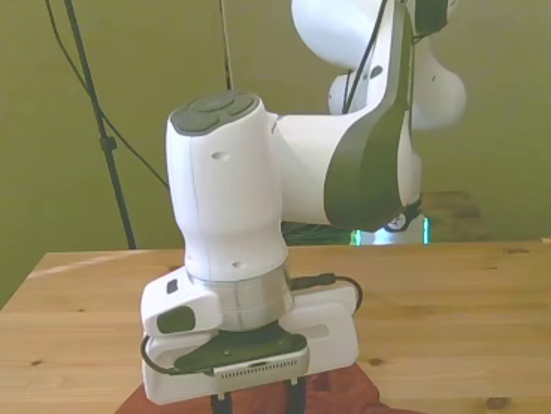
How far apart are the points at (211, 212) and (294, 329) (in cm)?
14.4
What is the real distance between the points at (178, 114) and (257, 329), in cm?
18.5
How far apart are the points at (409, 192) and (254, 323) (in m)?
0.172
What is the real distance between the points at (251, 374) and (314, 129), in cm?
22.4
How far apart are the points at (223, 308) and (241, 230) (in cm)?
6.9
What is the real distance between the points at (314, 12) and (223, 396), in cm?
39.5
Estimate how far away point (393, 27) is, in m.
0.545
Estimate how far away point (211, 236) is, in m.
0.440
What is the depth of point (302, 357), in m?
0.534
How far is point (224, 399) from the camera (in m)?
0.546
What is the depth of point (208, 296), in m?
0.464
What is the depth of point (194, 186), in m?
0.422
